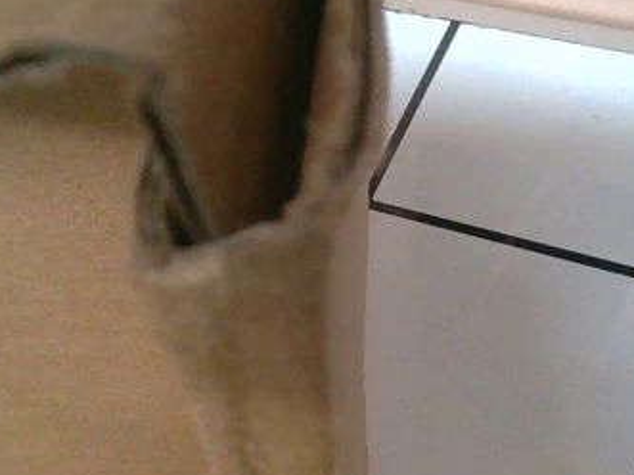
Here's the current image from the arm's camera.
Relative to the camera, pixel (x=433, y=225) sits at a depth of 23.9 centimetres.
Relative to the camera, pixel (x=498, y=48) sits at a depth of 28.9 centimetres.
Relative to the camera, pixel (x=516, y=148) sits at a depth of 25.6 centimetres.
Relative to the camera, pixel (x=606, y=20) sits at a depth of 30.0 centimetres.
Relative to the camera, pixel (x=399, y=177) sits at a depth of 25.3 centimetres.
